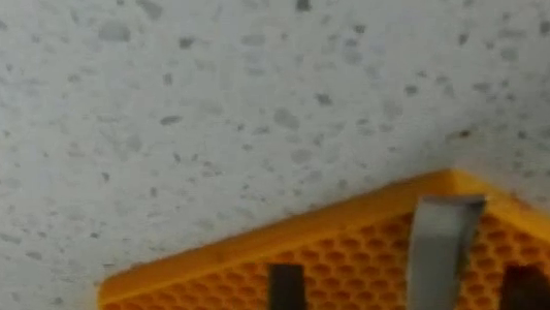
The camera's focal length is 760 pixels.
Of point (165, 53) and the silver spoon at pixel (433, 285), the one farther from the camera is the silver spoon at pixel (433, 285).
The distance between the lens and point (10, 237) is 18.6 cm.
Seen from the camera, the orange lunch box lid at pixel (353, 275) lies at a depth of 18.0 cm.
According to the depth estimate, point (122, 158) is 16.6 cm from the camera.
